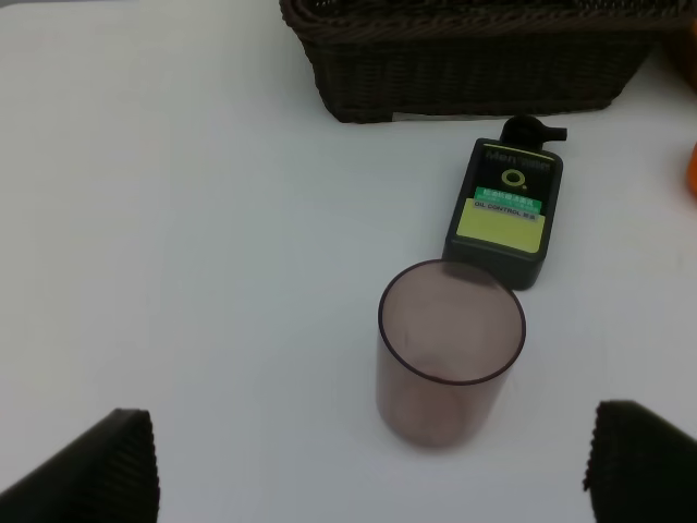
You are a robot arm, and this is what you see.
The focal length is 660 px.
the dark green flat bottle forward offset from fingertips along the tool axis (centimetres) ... 31
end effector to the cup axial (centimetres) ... 23
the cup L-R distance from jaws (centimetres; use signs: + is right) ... 5
